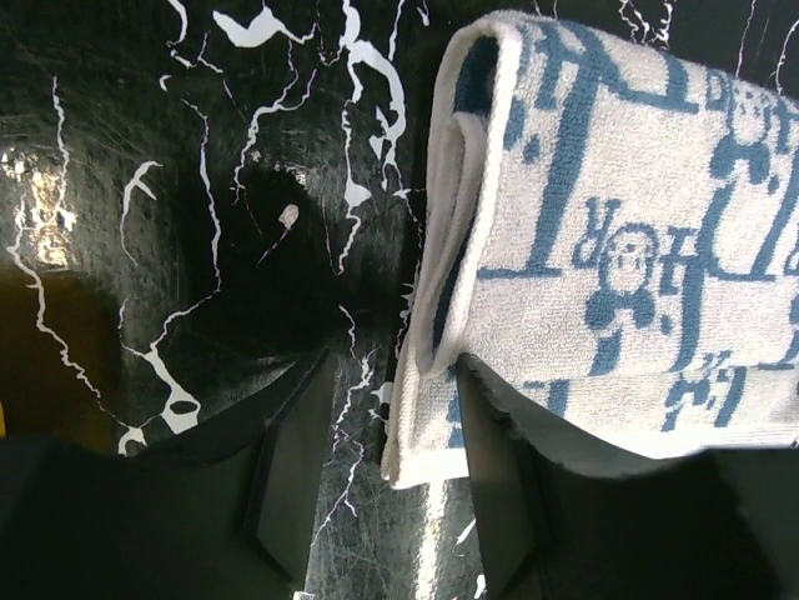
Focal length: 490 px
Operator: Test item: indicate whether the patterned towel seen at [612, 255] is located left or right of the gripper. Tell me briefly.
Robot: The patterned towel? right.
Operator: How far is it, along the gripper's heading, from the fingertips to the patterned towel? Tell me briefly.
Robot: 3.6cm more.
